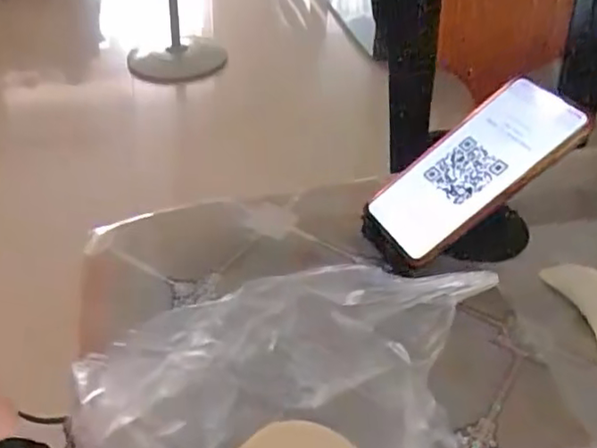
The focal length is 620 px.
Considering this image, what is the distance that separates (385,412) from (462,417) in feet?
0.17

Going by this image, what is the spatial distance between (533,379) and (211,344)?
7.94 inches

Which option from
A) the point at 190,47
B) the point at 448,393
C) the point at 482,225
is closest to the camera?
the point at 448,393

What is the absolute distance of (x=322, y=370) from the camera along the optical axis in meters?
0.40

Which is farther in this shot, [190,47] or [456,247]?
[190,47]

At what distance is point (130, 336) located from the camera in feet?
1.26

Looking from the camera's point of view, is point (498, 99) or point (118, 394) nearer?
point (118, 394)

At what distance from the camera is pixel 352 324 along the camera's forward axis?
413 mm

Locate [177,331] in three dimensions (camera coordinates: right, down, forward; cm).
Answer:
(-7.8, 6.9, 39.1)

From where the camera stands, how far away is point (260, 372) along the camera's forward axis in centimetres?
39.2

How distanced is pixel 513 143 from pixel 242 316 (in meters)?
0.24

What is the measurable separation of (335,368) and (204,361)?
83mm

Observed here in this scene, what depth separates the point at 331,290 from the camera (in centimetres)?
42.0

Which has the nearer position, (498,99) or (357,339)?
(357,339)

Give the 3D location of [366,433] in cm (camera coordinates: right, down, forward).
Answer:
(3.8, 12.0, 36.2)

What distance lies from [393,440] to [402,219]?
0.18m

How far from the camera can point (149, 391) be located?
1.211ft

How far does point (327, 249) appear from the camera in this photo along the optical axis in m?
0.50

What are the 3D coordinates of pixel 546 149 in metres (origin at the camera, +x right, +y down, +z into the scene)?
(0.173, -0.053, 0.458)

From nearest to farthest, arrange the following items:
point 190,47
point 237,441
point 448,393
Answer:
point 237,441 < point 448,393 < point 190,47

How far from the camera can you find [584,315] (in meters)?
0.44

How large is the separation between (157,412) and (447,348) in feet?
0.62

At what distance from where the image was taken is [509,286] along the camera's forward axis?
0.45 meters
